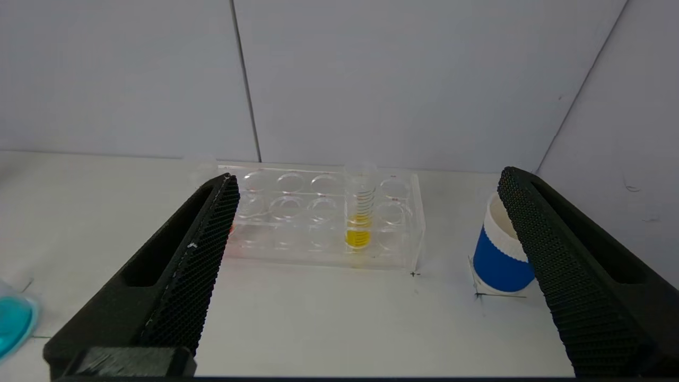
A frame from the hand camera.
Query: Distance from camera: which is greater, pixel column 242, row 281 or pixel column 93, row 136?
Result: pixel column 93, row 136
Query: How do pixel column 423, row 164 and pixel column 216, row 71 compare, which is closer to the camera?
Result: pixel column 216, row 71
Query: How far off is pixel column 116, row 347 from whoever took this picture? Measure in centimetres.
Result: 6.2 cm
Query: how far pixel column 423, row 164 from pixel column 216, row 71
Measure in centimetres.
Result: 29.5 cm
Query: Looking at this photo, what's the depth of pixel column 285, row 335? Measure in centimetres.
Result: 31.5 cm
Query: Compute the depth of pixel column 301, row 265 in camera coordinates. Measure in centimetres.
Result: 37.1 cm
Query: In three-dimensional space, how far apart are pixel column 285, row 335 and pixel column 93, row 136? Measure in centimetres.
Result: 40.2 cm
